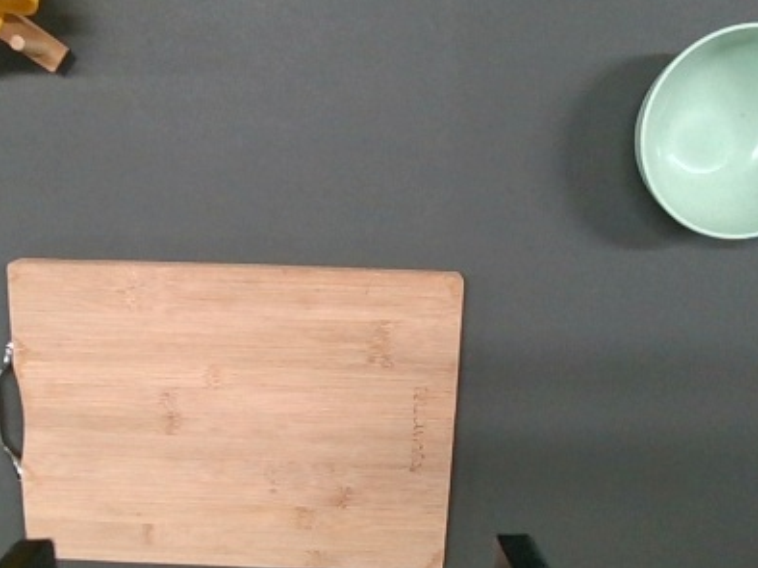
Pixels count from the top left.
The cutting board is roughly 33 centimetres across.
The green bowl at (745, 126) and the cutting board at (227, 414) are 42 centimetres apart.
